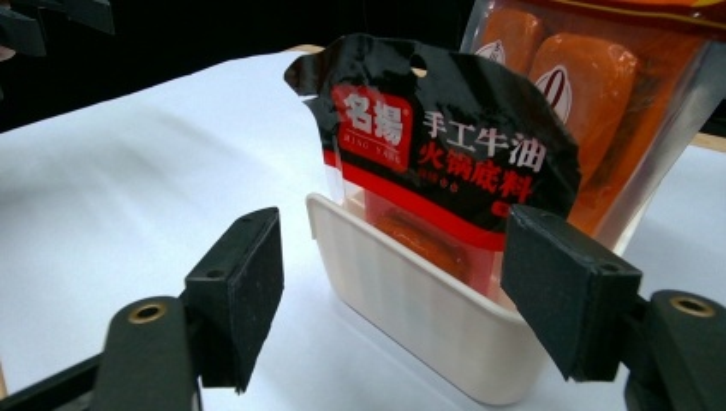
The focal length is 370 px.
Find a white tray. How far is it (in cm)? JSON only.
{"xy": [470, 338], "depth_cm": 14.6}
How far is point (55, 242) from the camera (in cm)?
30.9
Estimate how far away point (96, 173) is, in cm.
39.1
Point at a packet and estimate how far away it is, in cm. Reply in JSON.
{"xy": [449, 146], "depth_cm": 13.7}
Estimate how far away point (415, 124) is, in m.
0.143
